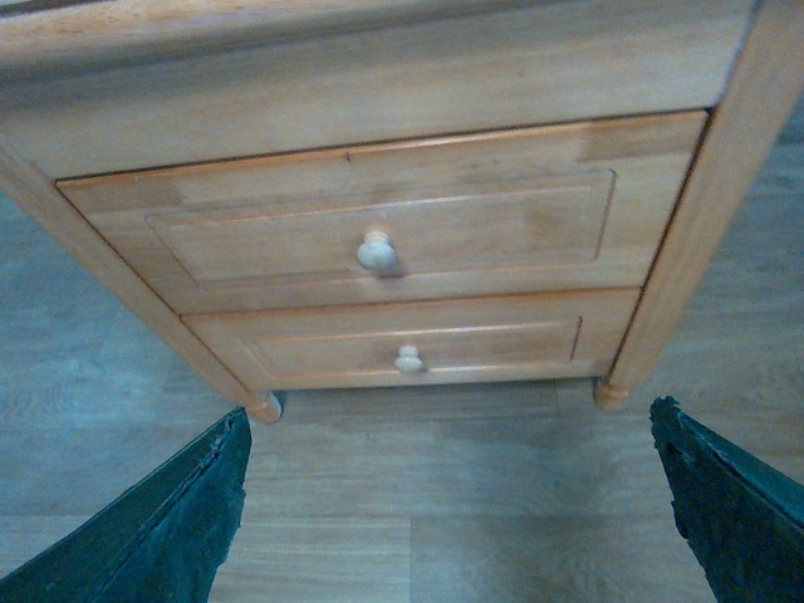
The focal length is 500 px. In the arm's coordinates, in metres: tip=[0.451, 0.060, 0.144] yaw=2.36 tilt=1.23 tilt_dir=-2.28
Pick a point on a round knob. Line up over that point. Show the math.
Round knob: at (374, 254)
Going straight down, the gripper lands: below the picture
Error right in the picture ≈ -0.050 m
Error up in the picture ≈ 0.176 m
Picture right, in the arm's axes = (cos(yaw), sin(yaw)) = (cos(2.36), sin(2.36)) = (-0.710, 0.704)
Picture up, in the arm's axes = (-sin(yaw), cos(yaw)) = (-0.704, -0.710)
Move = error right × picture right + error up × picture up = -0.050 × (-0.710, 0.704) + 0.176 × (-0.704, -0.710) = (-0.088, -0.160) m
Target = tip + move = (0.451, 0.060) + (-0.088, -0.160) = (0.363, -0.100) m
Distance to move = √((-0.088)² + (-0.160)²) = 0.183 m
Already lined up (within 0.02 m)? 0.183 ≥ 0.02, so no
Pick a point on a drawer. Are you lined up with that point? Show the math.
Drawer: at (543, 336)
Going straight down, the gripper lands: below the picture
Error right in the picture ≈ 0.062 m
Error up in the picture ≈ 0.203 m
Picture right, in the arm's axes = (cos(yaw), sin(yaw)) = (cos(2.36), sin(2.36)) = (-0.710, 0.704)
Picture up, in the arm's axes = (-sin(yaw), cos(yaw)) = (-0.704, -0.710)
Move = error right × picture right + error up × picture up = 0.062 × (-0.710, 0.704) + 0.203 × (-0.704, -0.710) = (-0.187, -0.100) m
Target = tip + move = (0.451, 0.060) + (-0.187, -0.100) = (0.264, -0.040) m
Distance to move = √((-0.187)² + (-0.100)²) = 0.212 m
Lined up (within 0.02 m)? 0.212 ≥ 0.02, so no
